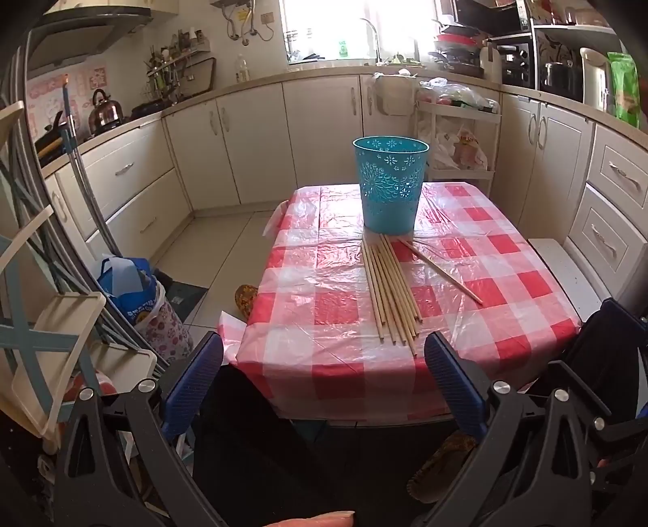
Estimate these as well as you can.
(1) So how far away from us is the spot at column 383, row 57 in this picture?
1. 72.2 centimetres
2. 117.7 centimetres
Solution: 2
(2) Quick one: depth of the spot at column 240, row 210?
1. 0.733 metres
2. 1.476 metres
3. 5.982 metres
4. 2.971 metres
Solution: 2
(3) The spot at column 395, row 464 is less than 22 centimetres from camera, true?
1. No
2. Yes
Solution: 1
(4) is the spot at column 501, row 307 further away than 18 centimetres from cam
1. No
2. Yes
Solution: 2
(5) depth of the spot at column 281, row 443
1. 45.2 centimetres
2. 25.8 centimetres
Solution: 2
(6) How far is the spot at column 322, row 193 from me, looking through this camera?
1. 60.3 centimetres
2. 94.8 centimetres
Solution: 1
